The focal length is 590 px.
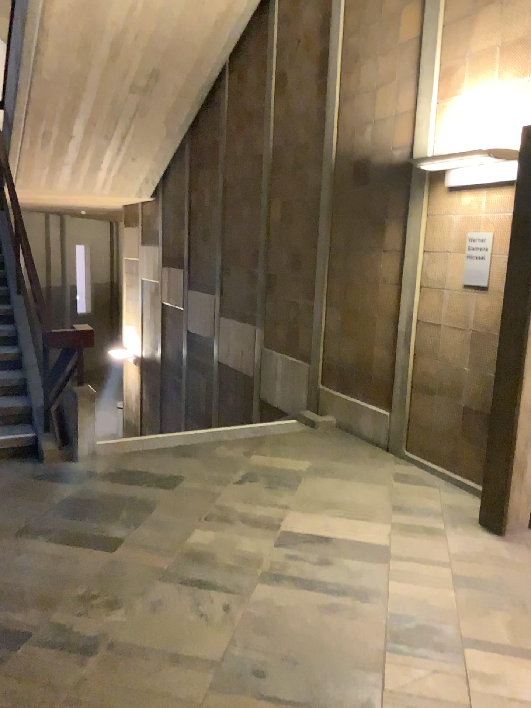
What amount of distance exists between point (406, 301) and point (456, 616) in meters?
2.42

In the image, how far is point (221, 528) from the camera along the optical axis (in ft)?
10.7

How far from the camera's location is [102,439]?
4660 millimetres

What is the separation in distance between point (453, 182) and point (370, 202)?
3.05 ft

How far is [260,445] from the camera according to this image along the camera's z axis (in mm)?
4645

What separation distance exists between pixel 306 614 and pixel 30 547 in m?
1.43

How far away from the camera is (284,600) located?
103 inches

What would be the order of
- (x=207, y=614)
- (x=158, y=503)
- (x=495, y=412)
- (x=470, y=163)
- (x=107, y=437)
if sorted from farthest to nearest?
(x=107, y=437) > (x=470, y=163) > (x=158, y=503) > (x=495, y=412) > (x=207, y=614)

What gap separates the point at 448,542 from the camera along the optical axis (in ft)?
10.5

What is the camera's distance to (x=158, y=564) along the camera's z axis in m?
2.85

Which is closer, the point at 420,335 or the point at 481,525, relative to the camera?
the point at 481,525

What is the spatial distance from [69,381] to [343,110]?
3111mm

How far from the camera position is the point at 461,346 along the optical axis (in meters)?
3.99

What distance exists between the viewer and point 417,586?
9.07 ft

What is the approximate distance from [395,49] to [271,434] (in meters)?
3.15

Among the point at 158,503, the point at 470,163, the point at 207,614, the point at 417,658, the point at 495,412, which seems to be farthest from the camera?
the point at 470,163

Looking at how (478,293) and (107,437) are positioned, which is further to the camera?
(107,437)

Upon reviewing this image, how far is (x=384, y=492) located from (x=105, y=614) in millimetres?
2005

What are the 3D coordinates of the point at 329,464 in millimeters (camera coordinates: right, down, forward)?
(471, 863, 4289)

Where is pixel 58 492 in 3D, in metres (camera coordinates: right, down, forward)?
(-1.27, 0.90, 3.62)

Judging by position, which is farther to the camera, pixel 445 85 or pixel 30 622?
pixel 445 85

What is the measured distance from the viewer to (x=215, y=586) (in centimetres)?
269

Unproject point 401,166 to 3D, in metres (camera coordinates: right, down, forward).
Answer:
(1.03, -1.35, 4.42)
